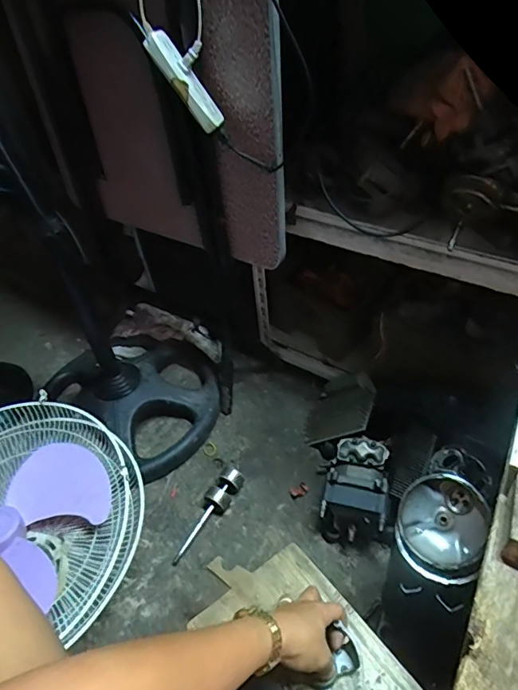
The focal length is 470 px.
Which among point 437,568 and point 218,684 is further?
point 437,568

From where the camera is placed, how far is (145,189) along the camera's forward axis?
101.4 centimetres

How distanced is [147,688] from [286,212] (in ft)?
2.212

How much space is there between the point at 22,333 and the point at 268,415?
700 millimetres

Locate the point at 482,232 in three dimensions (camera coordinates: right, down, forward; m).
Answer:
(0.327, -0.165, 0.684)

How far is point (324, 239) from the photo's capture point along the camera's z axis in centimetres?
80.9

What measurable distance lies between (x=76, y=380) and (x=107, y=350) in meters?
0.104

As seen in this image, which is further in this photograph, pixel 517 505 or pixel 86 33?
pixel 86 33

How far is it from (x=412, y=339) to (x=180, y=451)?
0.493 meters

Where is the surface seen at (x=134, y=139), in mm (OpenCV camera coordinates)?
(-242, -399, 906)

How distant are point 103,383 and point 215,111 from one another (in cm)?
62.6

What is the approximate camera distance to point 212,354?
1147mm

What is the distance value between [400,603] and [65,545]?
53.5 cm

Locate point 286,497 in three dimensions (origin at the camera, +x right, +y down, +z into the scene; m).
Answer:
(0.051, 0.284, 0.870)

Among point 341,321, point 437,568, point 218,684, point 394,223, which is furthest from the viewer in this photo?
point 341,321

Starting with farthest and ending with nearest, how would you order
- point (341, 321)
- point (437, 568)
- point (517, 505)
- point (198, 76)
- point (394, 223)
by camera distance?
point (341, 321), point (394, 223), point (198, 76), point (437, 568), point (517, 505)

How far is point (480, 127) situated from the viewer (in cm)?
61.6

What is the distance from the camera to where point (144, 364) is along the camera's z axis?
3.449 ft

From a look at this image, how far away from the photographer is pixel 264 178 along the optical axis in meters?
0.730

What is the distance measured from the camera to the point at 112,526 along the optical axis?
0.774 metres

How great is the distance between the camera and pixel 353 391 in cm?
91.9

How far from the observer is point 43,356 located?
4.114 feet

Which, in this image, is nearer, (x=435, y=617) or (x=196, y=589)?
(x=435, y=617)
